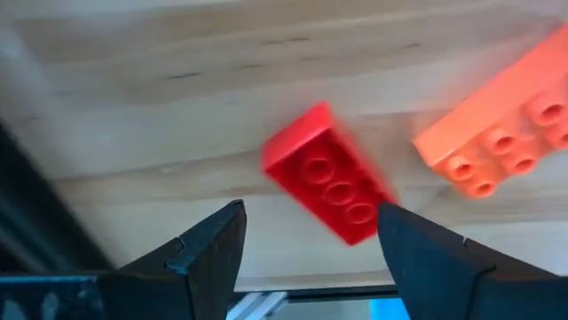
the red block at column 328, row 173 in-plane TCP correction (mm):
6 right, 13 up
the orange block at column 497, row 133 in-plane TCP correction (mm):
66 right, 30 up
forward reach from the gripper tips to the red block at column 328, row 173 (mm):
8
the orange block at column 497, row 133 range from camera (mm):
103
